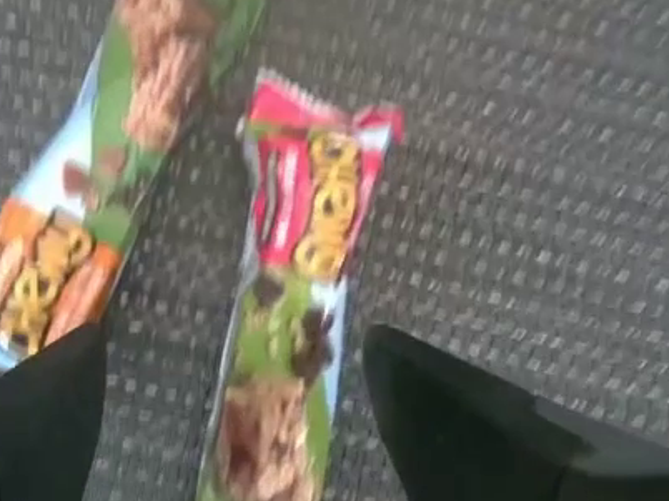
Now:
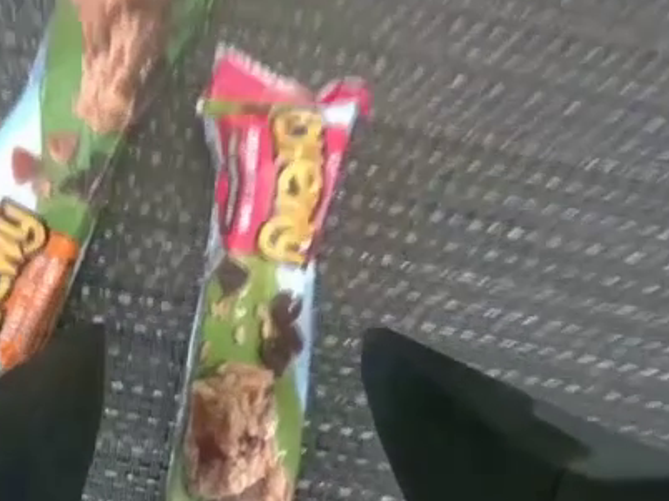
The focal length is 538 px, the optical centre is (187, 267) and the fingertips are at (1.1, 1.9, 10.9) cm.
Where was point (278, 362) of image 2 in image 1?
[309, 374]
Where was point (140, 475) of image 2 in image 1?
[170, 478]
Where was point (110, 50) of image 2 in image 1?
[158, 73]
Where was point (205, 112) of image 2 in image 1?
[245, 132]
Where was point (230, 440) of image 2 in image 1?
[261, 446]
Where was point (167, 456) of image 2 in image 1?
[197, 461]
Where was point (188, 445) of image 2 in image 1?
[221, 450]
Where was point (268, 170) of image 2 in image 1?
[305, 190]
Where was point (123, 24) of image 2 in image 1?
[171, 48]
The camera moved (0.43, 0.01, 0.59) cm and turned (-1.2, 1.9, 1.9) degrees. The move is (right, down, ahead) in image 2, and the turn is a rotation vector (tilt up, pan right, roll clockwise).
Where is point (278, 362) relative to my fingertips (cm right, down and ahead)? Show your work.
In image 1: (309, 374)
Lens distortion: small
Without the rotation = (309, 374) rotated by (1.2, -1.9, -1.9) degrees = (293, 358)
Shift in x = 293 - 278 = 15 px
Pixels from centre = 293 - 187 = 106 px
Depth = (focal length * move right - pixels from centre * move ahead) / shift = (538 * 0.43 - 106 * 0.59) / 15 = (231.34 - 62.54) / 15 = 168.8 / 15 = 11.3 cm
Right of the camera = (x - centre x) * depth / focal length = (278 - 187) * 11.3 / 538 = 1.9 cm
Down from the camera = (y - centre y) * depth / focal length = (362 - 267) * 11.3 / 538 = 2.0 cm
Offset = (right, down, depth) - fingertips = (1.9, 2.0, 11.3) - (1.1, 1.9, 10.9) = (0.8, 0.1, 0.4) cm
Would the fingertips close on that exact spot? yes
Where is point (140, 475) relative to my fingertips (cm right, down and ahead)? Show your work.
In image 1: (170, 478)
Lens distortion: small
Without the rotation = (170, 478) rotated by (1.2, -1.9, -1.9) degrees = (159, 466)
Shift in x = 159 - 140 = 19 px
Pixels from centre = 159 - 187 = -28 px
Depth = (focal length * move right - pixels from centre * move ahead) / shift = (538 * 0.43 - (-28) * 0.59) / 19 = (231.34 - (-16.52)) / 19 = 247.86 / 19 = 13.0 cm
Right of the camera = (x - centre x) * depth / focal length = (140 - 187) * 13.0 / 538 = -1.1 cm
Down from the camera = (y - centre y) * depth / focal length = (475 - 267) * 13.0 / 538 = 5.0 cm
Offset = (right, down, depth) - fingertips = (-1.1, 5.0, 13.0) - (1.1, 1.9, 10.9) = (-2.2, 3.1, 2.1) cm
Would the fingertips close on that exact spot? no
